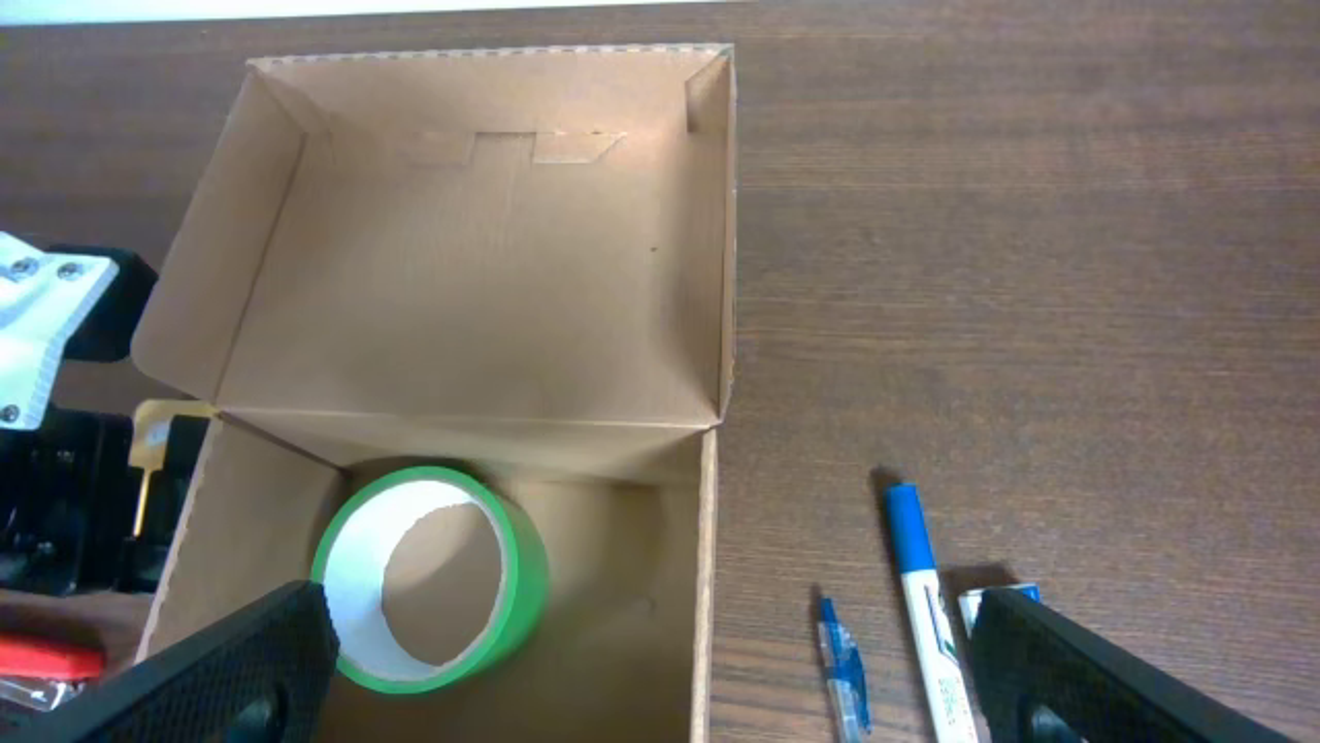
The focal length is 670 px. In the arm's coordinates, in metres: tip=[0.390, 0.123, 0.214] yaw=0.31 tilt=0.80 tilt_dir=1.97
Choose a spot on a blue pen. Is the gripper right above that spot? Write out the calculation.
Blue pen: at (846, 677)
Where the gripper would land: (692, 624)
Error right in the picture ≈ 0.062 m
Error up in the picture ≈ -0.021 m
Picture right, in the arm's axes = (cos(yaw), sin(yaw)) = (cos(0.31), sin(0.31)) = (0.952, 0.305)
Picture up, in the arm's axes = (-sin(yaw), cos(yaw)) = (-0.305, 0.952)
Move = error right * picture right + error up * picture up = 0.062 * (0.952, 0.305) + (-0.021) * (-0.305, 0.952) = (0.065, -0.001) m
Goal = tip + move = (0.390, 0.123) + (0.065, -0.001) = (0.455, 0.122) m
Distance to move = sqrt(0.065^2 + (-0.001)^2) = 0.065 m
Lined up (within 0.02 m)? 0.065 >= 0.02, so no
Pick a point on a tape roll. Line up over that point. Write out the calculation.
Tape roll: at (415, 492)
Where the gripper would land: (692, 624)
Error right in the picture ≈ -0.128 m
Error up in the picture ≈ 0.056 m
Picture right, in the arm's axes = (cos(yaw), sin(yaw)) = (cos(0.31), sin(0.31)) = (0.952, 0.305)
Picture up, in the arm's axes = (-sin(yaw), cos(yaw)) = (-0.305, 0.952)
Move = error right * picture right + error up * picture up = -0.128 * (0.952, 0.305) + 0.056 * (-0.305, 0.952) = (-0.139, 0.014) m
Goal = tip + move = (0.390, 0.123) + (-0.139, 0.014) = (0.251, 0.137) m
Distance to move = sqrt((-0.139)^2 + 0.014^2) = 0.140 m
Lined up to begin with (within 0.02 m)? 0.140 >= 0.02, so no
